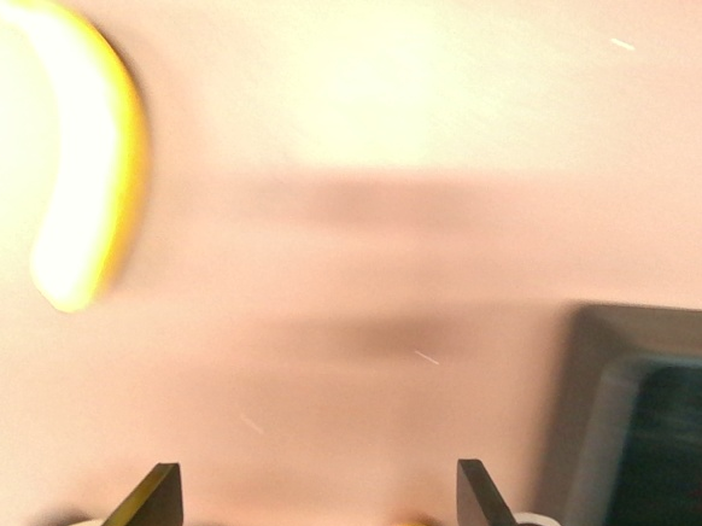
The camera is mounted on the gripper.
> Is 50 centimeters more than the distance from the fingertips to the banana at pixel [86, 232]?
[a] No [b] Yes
[b] Yes
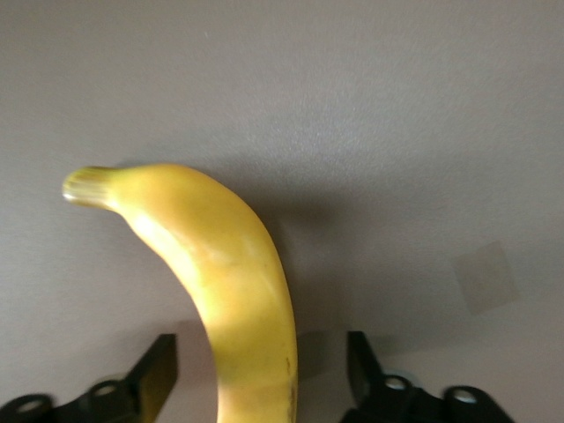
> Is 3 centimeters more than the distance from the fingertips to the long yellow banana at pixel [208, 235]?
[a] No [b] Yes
[a] No
